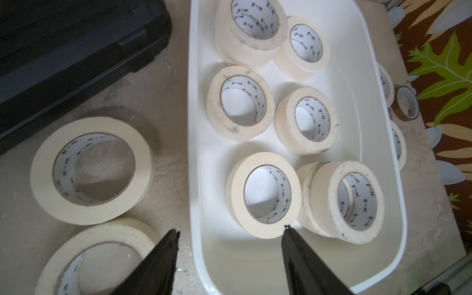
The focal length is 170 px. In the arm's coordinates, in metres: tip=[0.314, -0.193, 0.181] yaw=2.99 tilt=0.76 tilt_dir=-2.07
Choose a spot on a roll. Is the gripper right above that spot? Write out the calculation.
Roll: at (58, 195)
Going straight down, the gripper lands at: (200, 206)
Error right in the picture ≈ -0.157 m
Error up in the picture ≈ 0.020 m
Picture right, in the arm's axes = (cos(yaw), sin(yaw)) = (cos(2.99), sin(2.99)) = (-0.989, 0.151)
Picture up, in the arm's axes = (-sin(yaw), cos(yaw)) = (-0.151, -0.989)
Move = error right * picture right + error up * picture up = -0.157 * (-0.989, 0.151) + 0.020 * (-0.151, -0.989) = (0.152, -0.043) m
Target = tip + move = (0.314, -0.193) + (0.152, -0.043) = (0.466, -0.236) m
Distance to move = sqrt(0.152^2 + (-0.043)^2) = 0.158 m
Lined up (within 0.02 m)? 0.158 >= 0.02, so no
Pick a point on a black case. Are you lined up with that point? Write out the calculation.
Black case: at (72, 45)
Going straight down, the gripper lands at: (200, 206)
Error right in the picture ≈ -0.150 m
Error up in the picture ≈ 0.163 m
Picture right, in the arm's axes = (cos(yaw), sin(yaw)) = (cos(2.99), sin(2.99)) = (-0.989, 0.151)
Picture up, in the arm's axes = (-sin(yaw), cos(yaw)) = (-0.151, -0.989)
Move = error right * picture right + error up * picture up = -0.150 * (-0.989, 0.151) + 0.163 * (-0.151, -0.989) = (0.124, -0.184) m
Target = tip + move = (0.314, -0.193) + (0.124, -0.184) = (0.438, -0.377) m
Distance to move = sqrt(0.124^2 + (-0.184)^2) = 0.222 m
Lined up (within 0.02 m)? 0.222 >= 0.02, so no
